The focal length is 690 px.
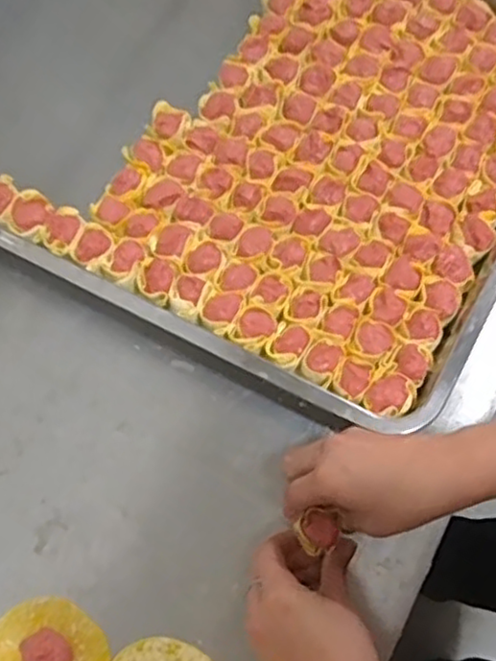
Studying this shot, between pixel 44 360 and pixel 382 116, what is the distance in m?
0.330

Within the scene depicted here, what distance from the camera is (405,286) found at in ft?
1.716

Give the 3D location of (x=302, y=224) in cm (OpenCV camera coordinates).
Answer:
(4.3, -7.5, 55.1)

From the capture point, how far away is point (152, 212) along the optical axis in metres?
0.561

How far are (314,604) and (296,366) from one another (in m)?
0.173

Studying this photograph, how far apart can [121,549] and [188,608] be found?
0.065m

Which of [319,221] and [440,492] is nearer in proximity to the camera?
[440,492]

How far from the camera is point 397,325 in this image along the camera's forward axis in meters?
0.513

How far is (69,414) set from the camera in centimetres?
53.3

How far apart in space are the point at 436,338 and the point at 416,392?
45 millimetres

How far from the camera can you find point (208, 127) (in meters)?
0.593

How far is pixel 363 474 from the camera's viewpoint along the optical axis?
0.406 meters

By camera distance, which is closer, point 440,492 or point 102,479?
point 440,492

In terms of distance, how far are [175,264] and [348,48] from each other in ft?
0.780

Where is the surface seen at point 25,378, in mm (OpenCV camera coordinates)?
(-170, 42, 544)

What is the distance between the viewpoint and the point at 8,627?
470mm

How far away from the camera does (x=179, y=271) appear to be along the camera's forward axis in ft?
1.777

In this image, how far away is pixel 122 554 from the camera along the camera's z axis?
48.5 cm

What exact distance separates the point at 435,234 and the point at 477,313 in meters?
0.075

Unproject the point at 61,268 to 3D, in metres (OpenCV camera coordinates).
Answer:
(-0.134, -0.040, 0.529)
